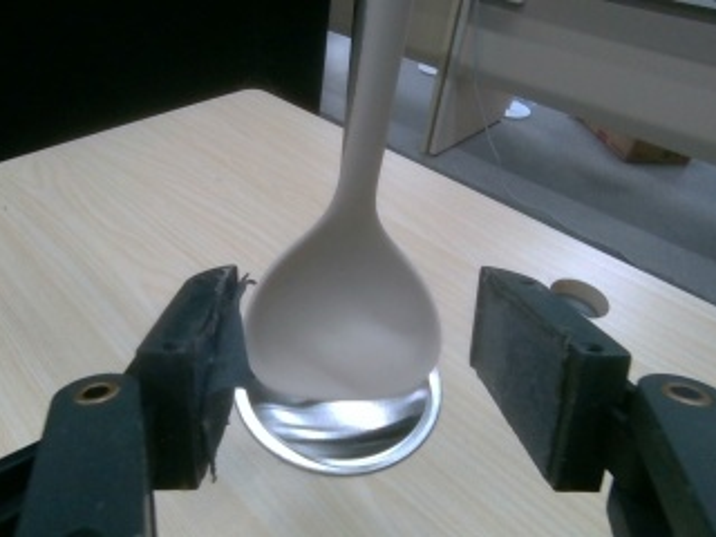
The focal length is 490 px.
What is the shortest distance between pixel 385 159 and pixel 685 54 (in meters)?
0.964

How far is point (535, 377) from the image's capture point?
8.0cm

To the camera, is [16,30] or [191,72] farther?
[191,72]

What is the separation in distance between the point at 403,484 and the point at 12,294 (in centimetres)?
32.9

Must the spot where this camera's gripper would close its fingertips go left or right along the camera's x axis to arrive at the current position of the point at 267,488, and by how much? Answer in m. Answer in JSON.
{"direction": "left", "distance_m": 0.051}

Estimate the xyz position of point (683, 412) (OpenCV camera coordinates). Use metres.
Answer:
(0.040, 0.018, 0.064)

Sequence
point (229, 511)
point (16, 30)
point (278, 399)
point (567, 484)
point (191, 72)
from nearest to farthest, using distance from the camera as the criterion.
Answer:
point (567, 484) < point (229, 511) < point (278, 399) < point (16, 30) < point (191, 72)

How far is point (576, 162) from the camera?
175.1 cm

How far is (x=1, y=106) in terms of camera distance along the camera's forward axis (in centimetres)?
66.1

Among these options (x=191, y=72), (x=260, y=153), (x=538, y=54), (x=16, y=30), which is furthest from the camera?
(x=538, y=54)

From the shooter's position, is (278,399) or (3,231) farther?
(3,231)

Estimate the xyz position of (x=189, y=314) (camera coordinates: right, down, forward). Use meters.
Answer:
(-0.028, 0.007, 0.077)

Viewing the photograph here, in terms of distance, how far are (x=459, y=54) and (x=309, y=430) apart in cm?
138.5

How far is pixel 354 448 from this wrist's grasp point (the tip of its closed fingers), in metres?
0.218

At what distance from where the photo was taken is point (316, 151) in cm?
57.7

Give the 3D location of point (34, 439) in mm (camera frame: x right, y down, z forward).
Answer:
(-200, 106, 282)

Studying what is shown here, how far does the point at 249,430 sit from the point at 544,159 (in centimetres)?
167.0

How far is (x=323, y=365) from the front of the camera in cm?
18.6

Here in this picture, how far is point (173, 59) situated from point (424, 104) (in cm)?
119.8

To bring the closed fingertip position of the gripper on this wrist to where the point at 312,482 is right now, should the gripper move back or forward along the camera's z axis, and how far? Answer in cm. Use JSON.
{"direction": "forward", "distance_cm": 17.5}

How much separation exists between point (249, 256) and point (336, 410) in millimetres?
171

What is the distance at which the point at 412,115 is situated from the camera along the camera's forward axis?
6.033ft

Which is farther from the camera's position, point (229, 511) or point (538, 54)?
point (538, 54)

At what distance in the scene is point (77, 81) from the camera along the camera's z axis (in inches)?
29.61

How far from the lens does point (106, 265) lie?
397mm

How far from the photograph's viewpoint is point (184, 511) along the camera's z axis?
10.45 inches

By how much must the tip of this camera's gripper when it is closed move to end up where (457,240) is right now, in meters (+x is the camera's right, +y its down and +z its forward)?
(0.096, -0.033, 0.366)
